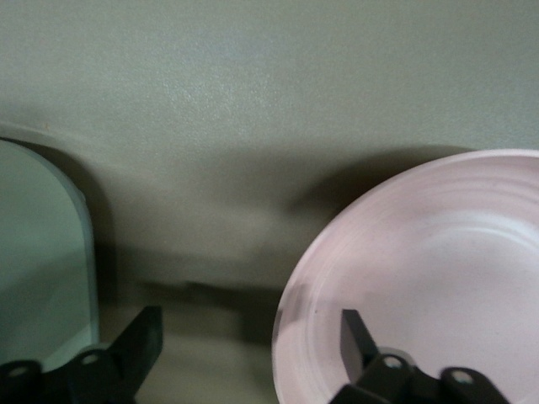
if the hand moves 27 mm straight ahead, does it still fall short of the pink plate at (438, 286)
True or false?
false
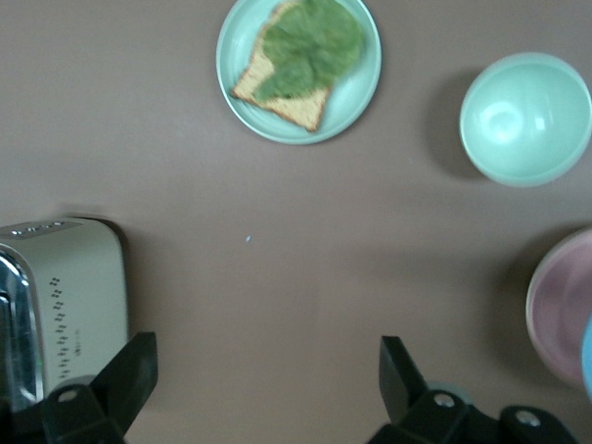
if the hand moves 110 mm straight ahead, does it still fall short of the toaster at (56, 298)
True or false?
true
